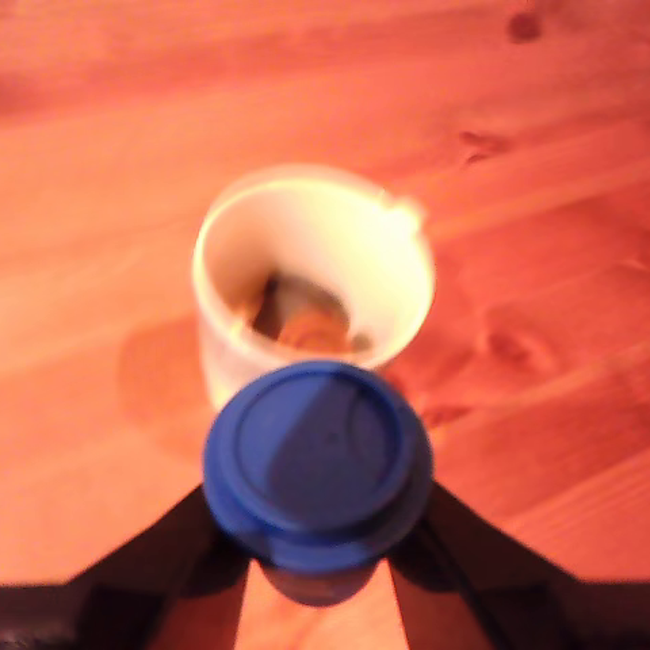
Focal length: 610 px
I'm about to grab the dark blue coffee capsule seen at (316, 458). How wide is it? Measure in meters. Round it. Leave out the unit.
Answer: 0.03
Range to the dark blue coffee capsule seen at (316, 458)? Measure in meters. Round it. Leave out the unit.
Answer: 0.09
